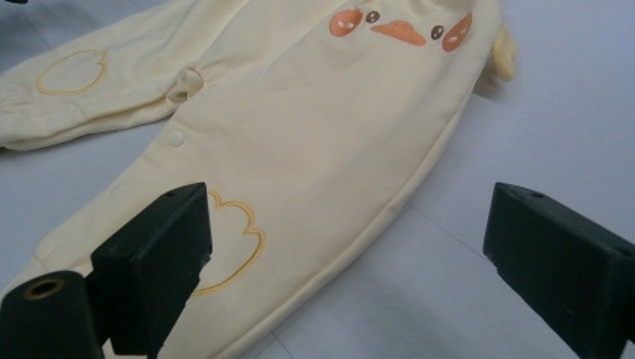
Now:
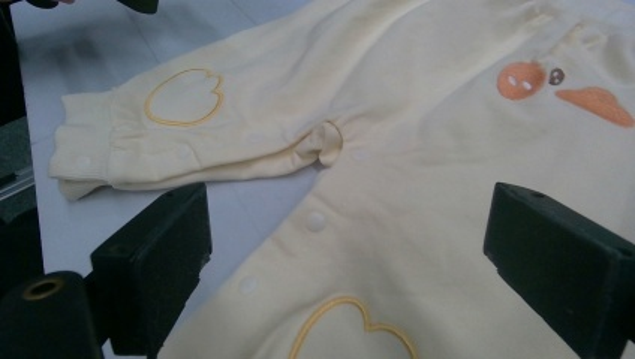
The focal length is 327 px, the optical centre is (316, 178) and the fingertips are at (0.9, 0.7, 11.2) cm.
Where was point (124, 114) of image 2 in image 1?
[14, 89]
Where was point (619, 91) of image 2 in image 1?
[417, 22]
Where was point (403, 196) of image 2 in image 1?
[249, 113]
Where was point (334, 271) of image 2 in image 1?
[191, 171]
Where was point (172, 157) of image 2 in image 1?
[60, 115]
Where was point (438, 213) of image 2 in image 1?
[276, 121]
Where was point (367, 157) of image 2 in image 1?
[222, 90]
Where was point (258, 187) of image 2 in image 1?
[140, 131]
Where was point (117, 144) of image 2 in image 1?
[5, 109]
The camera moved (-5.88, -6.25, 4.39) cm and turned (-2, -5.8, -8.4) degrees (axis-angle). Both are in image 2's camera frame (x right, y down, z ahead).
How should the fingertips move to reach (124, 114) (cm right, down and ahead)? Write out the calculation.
Match in image 1: (14, 89)
Lens distortion: small
With the camera's turn undone = (14, 89) rotated by (2, 5.8, 8.4) degrees = (83, 46)
Disparity in y = 46 - 114 = -68 px
Pixels from centre = 46 - 178 = -132 px
Depth = (focal length × move down - pixels from centre × move ahead) / disparity = (327 × (-6.25) - (-132) × 4.39) / (-68) = (-2043.75 - (-579.48)) / (-68) = -1464.27 / (-68) = 21.5 cm
Right of the camera ≈ -12.8 cm
Down from the camera ≈ -4.3 cm
From the fingertips = (right, down, depth) - fingertips = (-12.8, -4.3, 21.5) - (0.9, 0.7, 11.2) = (-13.7, -5.0, 10.3) cm
Would the fingertips close on that exact spot? no
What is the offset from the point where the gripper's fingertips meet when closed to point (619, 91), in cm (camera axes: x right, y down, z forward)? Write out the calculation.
Match in image 1: (417, 22)
Lens distortion: small
With the camera's turn undone = (417, 22) rotated by (2, 5.8, 8.4) degrees = (481, 21)
Disparity in x = 481 - 619 = -138 px
Pixels from centre = 481 - 316 = 165 px
Depth = (focal length × move right - pixels from centre × move ahead) / disparity = (327 × (-5.88) - 165 × 4.39) / (-138) = (-1922.76 - 724.35) / (-138) = -2647.11 / (-138) = 19.2 cm
Right of the camera = (x - centre x) × depth / focal length = (619 - 316) × 19.2 / 327 = 17.8 cm
Down from the camera = (y - centre y) × depth / focal length = (91 - 178) × 19.2 / 327 = -5.1 cm
From the fingertips = (right, down, depth) - fingertips = (17.8, -5.1, 19.2) - (0.9, 0.7, 11.2) = (16.9, -5.8, 8.0) cm
Would the fingertips close on that exact spot? no
